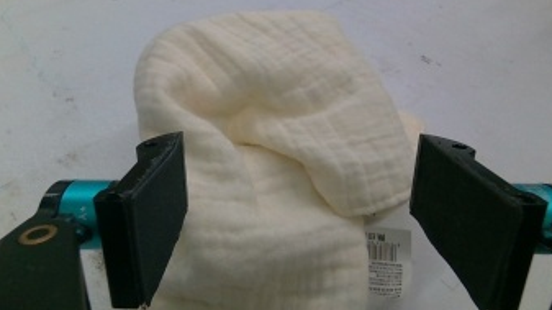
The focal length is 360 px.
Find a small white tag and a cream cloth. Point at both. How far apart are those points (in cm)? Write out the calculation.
Small white tag: at (389, 259), depth ≈ 15.4 cm
Cream cloth: at (279, 181), depth ≈ 14.5 cm
Offset across the image ≈ 6.0 cm
Depth offset = 15.4 - 14.5 = 0.9 cm
Straight-line distance = sqrt(offset across the image^2 + depth offset^2) = sqrt(6.0^2 + 0.9^2) = 6.1 cm
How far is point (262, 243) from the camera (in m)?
0.113
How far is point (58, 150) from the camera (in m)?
0.214
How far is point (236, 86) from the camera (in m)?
0.157
